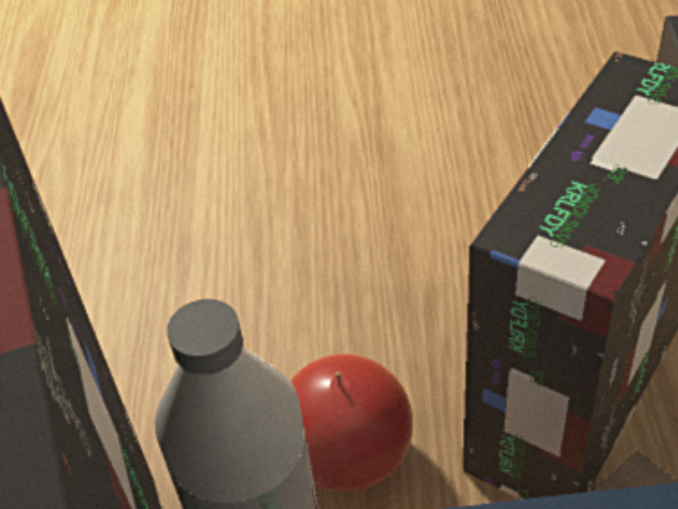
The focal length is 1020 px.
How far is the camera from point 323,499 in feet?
1.945

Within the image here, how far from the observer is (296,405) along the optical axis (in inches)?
18.11

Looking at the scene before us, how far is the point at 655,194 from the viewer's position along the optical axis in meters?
0.473

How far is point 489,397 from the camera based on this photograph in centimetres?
53.2

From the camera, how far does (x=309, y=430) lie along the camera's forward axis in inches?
21.73

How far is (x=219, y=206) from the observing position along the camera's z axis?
0.770 m

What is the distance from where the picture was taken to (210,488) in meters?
0.446

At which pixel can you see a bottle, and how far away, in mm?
[240,466], 438 mm

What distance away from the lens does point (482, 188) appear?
76.2 centimetres

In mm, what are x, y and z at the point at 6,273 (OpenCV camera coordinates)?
(-98, 6, 297)

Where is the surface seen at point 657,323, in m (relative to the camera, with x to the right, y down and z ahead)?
(0.173, 0.038, 0.567)
